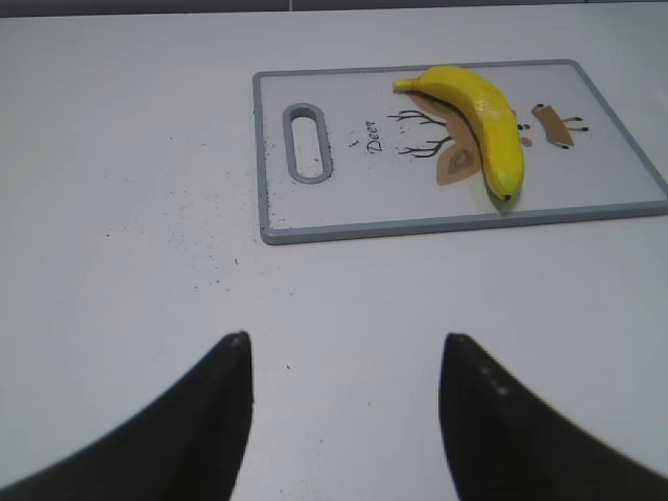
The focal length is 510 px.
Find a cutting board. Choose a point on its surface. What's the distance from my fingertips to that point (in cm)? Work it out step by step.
Where the fingertips would meet: pixel (345, 374), depth: about 12.0 cm
Cutting board: pixel (390, 167), depth: about 46.9 cm
Ahead = object depth - fingertip depth = 46.9 - 12.0 = 34.9 cm
Right of the fingertips: about 4.8 cm
Down from the fingertips: about -9.5 cm
Total distance = sqrt(ahead^2 + right^2 + down^2) = sqrt(34.9^2 + 4.8^2 + (-9.5)^2) = 36.5 cm
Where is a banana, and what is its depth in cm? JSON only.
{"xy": [455, 86], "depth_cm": 50.0}
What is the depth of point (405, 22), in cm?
63.0
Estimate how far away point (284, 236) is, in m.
0.417
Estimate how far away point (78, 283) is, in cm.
39.3
